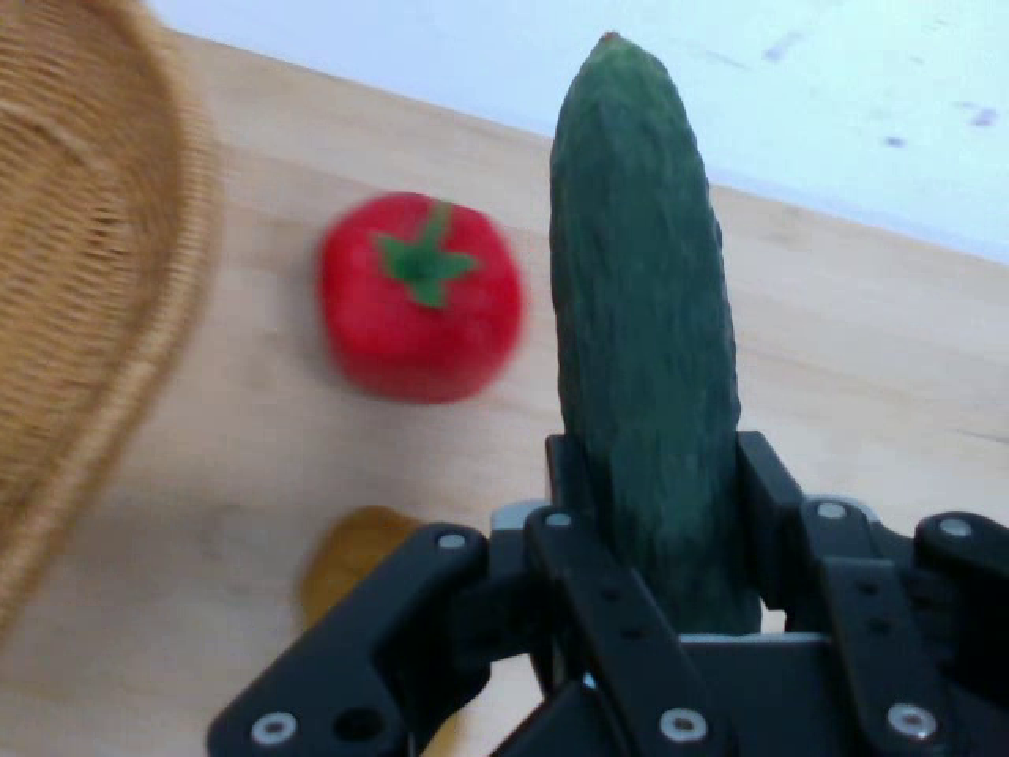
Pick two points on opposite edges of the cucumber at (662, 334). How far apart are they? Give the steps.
Actual span ≈ 3.4 cm
Opposite edges: (559, 343), (732, 328)
Span in the image = √((732 - 559)² + (343 - 328)²) = 174 px
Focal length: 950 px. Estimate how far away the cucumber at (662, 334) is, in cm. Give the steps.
Depth = focal length · actual span / span in the image = 950 · 3.4 / 174 = 18.6 cm
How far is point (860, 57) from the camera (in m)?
0.437
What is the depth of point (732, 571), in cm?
17.1
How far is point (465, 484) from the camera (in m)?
0.367
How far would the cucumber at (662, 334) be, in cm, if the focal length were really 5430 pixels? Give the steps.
Depth = focal length · actual span / span in the image = 5430 · 3.4 / 174 = 106.1 cm
